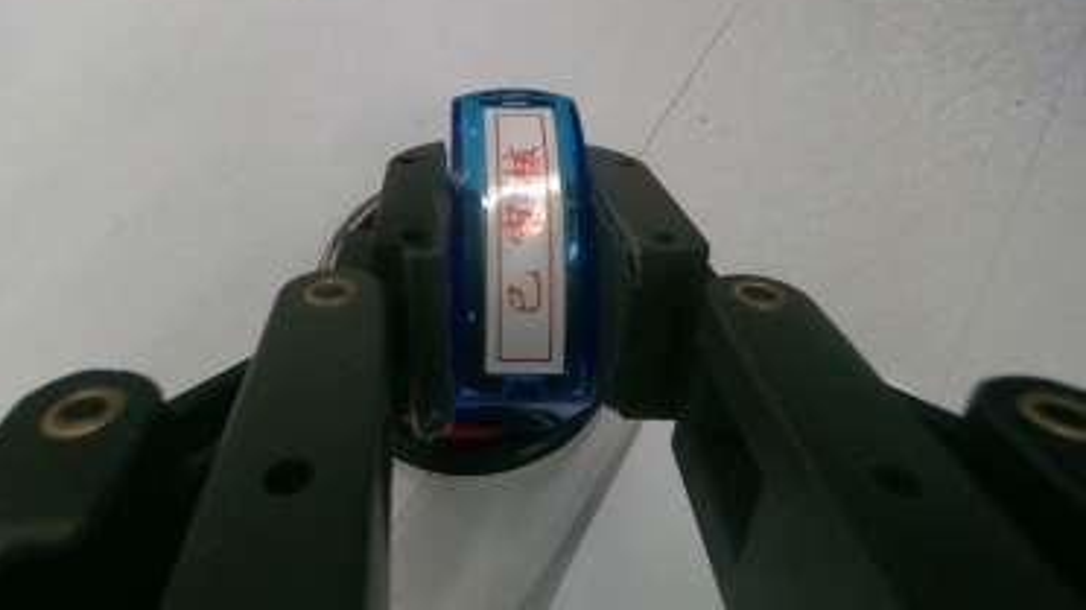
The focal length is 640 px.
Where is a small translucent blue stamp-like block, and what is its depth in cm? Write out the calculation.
Location: (524, 223)
Edges: (522, 91), (522, 427)
Size in pixels = 427 - 91 = 336 px
Actual size ≈ 5.7 cm
Distance from the camera = focal length × actual size / size in pixels = 640 × 5.7 / 336 = 10.9 cm
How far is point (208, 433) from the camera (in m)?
0.073
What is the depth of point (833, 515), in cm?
5.0
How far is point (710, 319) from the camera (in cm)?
7.6
